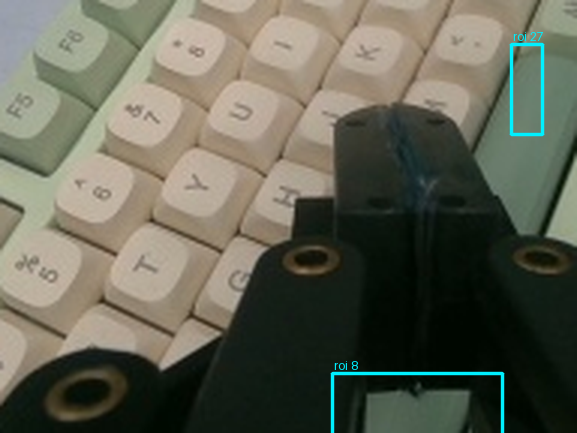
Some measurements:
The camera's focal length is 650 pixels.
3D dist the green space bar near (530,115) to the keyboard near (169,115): 0.075 m
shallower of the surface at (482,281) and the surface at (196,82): the surface at (482,281)
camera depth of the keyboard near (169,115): 0.142 m
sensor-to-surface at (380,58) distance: 0.139 m
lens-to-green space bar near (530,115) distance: 0.126 m
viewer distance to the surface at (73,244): 0.132 m
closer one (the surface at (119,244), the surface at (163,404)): the surface at (163,404)
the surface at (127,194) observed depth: 0.136 m
